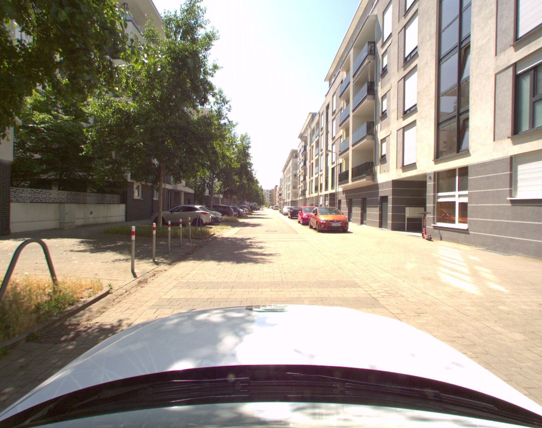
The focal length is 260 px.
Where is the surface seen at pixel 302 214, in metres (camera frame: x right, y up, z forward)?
(2.47, -0.02, 20.99)

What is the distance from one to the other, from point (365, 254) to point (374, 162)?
40.5ft

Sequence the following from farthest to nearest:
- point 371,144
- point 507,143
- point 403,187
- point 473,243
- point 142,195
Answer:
point 142,195 > point 371,144 > point 403,187 > point 473,243 > point 507,143

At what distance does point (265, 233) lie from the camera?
1467 centimetres

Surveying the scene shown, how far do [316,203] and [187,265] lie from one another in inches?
1418

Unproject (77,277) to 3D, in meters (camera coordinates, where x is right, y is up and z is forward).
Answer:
(-3.49, -1.13, 4.67)

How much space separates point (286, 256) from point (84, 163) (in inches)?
540

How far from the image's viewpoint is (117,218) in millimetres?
18506

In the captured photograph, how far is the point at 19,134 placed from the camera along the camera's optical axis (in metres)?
4.98

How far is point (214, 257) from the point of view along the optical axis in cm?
795

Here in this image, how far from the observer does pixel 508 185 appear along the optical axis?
8446 mm

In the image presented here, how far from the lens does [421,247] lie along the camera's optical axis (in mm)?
9493

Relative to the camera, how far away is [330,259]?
7490 mm

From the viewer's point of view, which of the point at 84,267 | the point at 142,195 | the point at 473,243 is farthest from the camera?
the point at 142,195

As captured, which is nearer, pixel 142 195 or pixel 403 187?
pixel 403 187

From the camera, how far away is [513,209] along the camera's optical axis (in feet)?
27.3

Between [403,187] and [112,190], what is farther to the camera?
[112,190]

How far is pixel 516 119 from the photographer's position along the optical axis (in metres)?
8.33

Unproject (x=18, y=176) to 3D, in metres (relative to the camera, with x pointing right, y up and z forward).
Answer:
(-12.52, 1.83, 12.62)

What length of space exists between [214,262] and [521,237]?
9070mm

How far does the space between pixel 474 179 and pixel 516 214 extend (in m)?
2.02

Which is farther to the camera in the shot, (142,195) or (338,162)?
(338,162)

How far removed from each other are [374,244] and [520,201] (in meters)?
4.40
